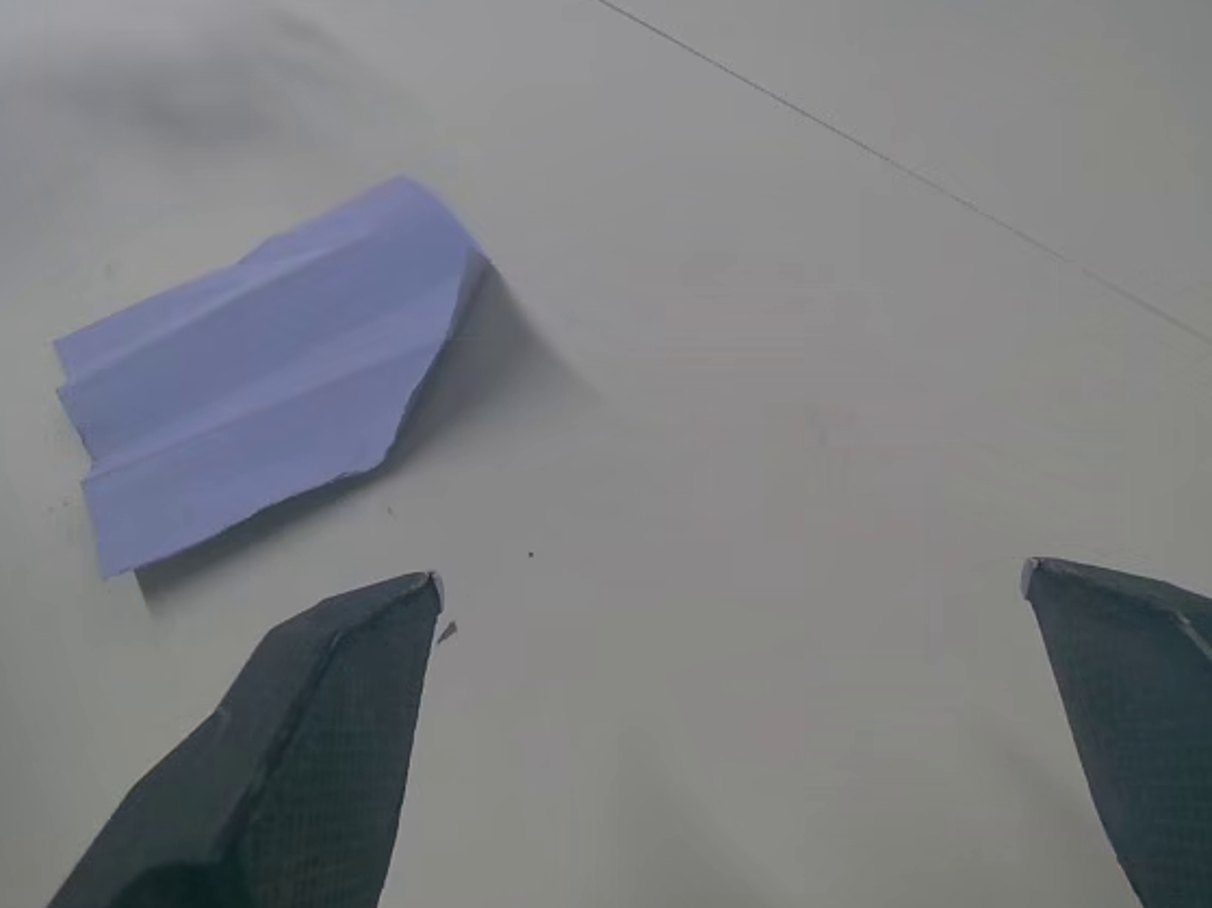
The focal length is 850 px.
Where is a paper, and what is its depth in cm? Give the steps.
Location: (254, 386)
Edges: (93, 462), (480, 277)
Size in the image = √((480 - 93)² + (462 - 277)²) = 429 px
Actual size ≈ 12.1 cm
Distance from the camera = focal length · actual size / size in the image = 850 · 12.1 / 429 = 24.0 cm
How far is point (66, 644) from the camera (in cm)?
20.5
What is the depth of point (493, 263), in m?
0.271
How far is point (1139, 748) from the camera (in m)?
0.080
